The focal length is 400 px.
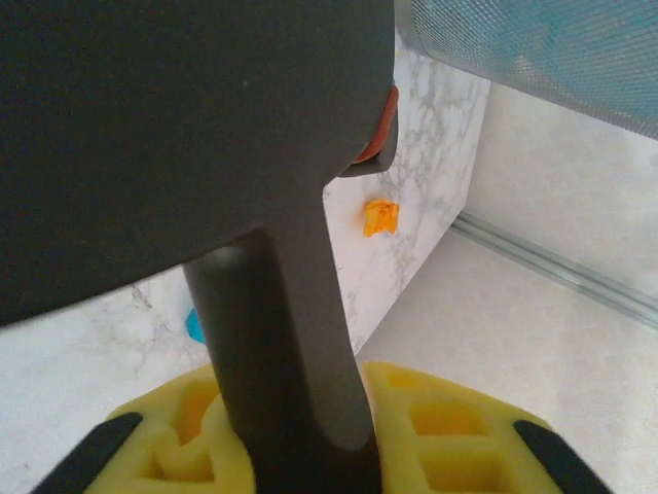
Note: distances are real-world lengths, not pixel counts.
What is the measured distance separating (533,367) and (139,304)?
0.648 m

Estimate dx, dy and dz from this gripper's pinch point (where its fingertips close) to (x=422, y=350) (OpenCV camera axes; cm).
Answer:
(16.5, 15.5, 61.2)

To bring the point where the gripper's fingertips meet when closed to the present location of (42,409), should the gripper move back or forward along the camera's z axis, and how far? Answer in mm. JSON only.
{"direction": "forward", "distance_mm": 111}

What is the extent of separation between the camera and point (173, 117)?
0.044m

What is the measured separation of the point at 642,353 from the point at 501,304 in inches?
8.79

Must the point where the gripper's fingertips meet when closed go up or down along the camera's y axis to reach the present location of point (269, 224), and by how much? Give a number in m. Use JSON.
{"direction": "up", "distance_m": 0.032}

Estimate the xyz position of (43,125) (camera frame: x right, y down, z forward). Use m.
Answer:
(-0.026, -0.011, 0.036)

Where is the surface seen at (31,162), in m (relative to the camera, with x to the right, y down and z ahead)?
(-0.026, -0.007, 0.035)

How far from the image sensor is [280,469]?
61 mm

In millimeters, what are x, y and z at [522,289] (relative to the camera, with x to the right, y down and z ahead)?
(361, 82, 741)

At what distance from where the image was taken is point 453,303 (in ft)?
2.450

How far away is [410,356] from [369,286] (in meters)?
0.231

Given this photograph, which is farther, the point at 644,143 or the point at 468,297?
the point at 468,297

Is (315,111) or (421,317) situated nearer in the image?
(315,111)

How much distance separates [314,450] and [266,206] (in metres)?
0.037

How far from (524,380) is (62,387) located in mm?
658

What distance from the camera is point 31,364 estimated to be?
18.9 centimetres

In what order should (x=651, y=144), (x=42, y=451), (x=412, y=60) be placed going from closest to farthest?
(x=42, y=451) < (x=412, y=60) < (x=651, y=144)

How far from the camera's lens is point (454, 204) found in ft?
2.317

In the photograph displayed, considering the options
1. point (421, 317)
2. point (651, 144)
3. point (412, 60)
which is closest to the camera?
point (412, 60)

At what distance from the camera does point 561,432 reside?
60.6 centimetres

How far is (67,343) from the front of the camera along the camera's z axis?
0.199 metres

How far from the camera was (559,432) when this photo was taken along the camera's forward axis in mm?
606

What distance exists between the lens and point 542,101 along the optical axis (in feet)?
1.775

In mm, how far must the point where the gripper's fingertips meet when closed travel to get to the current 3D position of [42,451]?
218

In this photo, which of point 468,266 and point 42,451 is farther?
point 468,266

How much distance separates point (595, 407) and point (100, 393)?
689 mm
